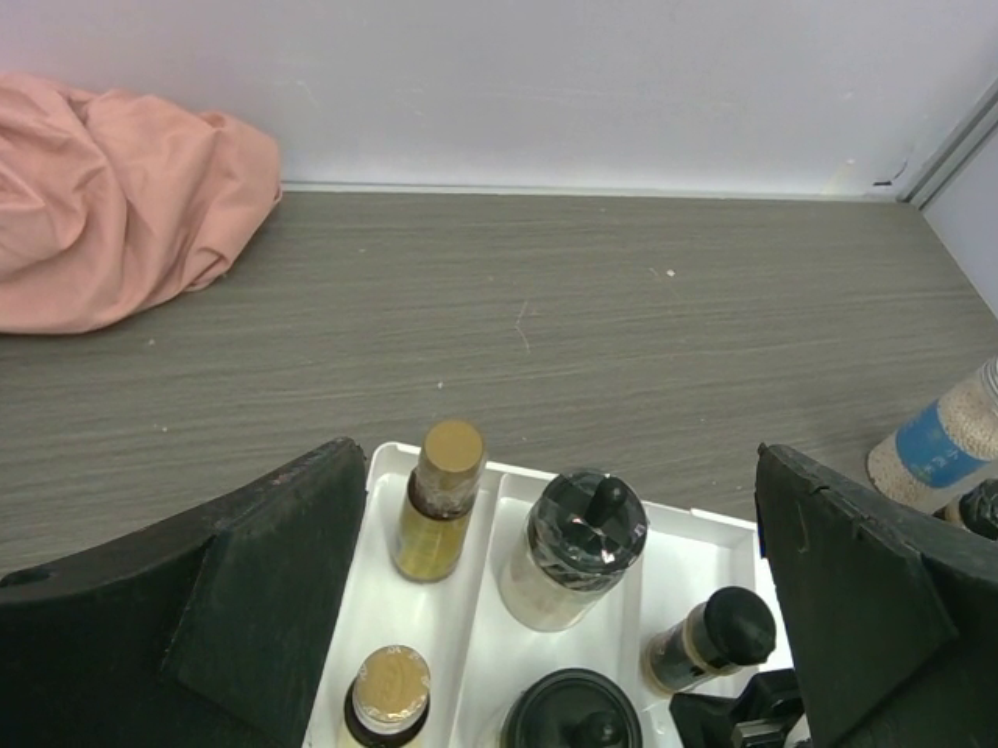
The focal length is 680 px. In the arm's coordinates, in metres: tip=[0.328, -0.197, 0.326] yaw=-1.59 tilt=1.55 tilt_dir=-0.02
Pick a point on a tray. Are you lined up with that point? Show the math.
Tray: pixel (448, 619)
Spot straight below the gripper: (416, 732)
Error right in the image ≈ 0.011 m
Error up in the image ≈ 0.064 m
Image right, in the arm's axes = (cos(yaw), sin(yaw)) = (cos(-1.59), sin(-1.59)) = (-0.019, -1.000)
Image up, in the arm's axes = (-sin(yaw), cos(yaw)) = (1.000, -0.019)
Move = error right · image right + error up · image up = 0.011 · (-0.019, -1.000) + 0.064 · (1.000, -0.019) = (0.064, -0.012) m
New position = tip + move = (0.328, -0.197) + (0.064, -0.012) = (0.392, -0.209) m
Length of the move = √(0.064² + (-0.012)²) = 0.065 m
Lined up (within 0.02 m)? 0.065 ≥ 0.02, so no
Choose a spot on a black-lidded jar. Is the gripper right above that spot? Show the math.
Black-lidded jar: pixel (719, 639)
Spot straight below the gripper: (416, 732)
Error right in the image ≈ 0.141 m
Error up in the image ≈ 0.033 m
Image right, in the arm's axes = (cos(yaw), sin(yaw)) = (cos(-1.59), sin(-1.59)) = (-0.019, -1.000)
Image up, in the arm's axes = (-sin(yaw), cos(yaw)) = (1.000, -0.019)
Move = error right · image right + error up · image up = 0.141 · (-0.019, -1.000) + 0.033 · (1.000, -0.019) = (0.030, -0.142) m
New position = tip + move = (0.328, -0.197) + (0.030, -0.142) = (0.358, -0.339) m
Length of the move = √(0.030² + (-0.142)²) = 0.145 m
Lined up (within 0.02 m)? 0.145 ≥ 0.02, so no
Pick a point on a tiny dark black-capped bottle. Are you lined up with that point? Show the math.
Tiny dark black-capped bottle: pixel (990, 507)
Spot straight below the gripper: (416, 732)
Error right in the image ≈ 0.353 m
Error up in the image ≈ 0.135 m
Image right, in the arm's axes = (cos(yaw), sin(yaw)) = (cos(-1.59), sin(-1.59)) = (-0.019, -1.000)
Image up, in the arm's axes = (-sin(yaw), cos(yaw)) = (1.000, -0.019)
Move = error right · image right + error up · image up = 0.353 · (-0.019, -1.000) + 0.135 · (1.000, -0.019) = (0.128, -0.356) m
New position = tip + move = (0.328, -0.197) + (0.128, -0.356) = (0.456, -0.553) m
Length of the move = √(0.128² + (-0.356)²) = 0.378 m
Lined up (within 0.02 m)? 0.378 ≥ 0.02, so no
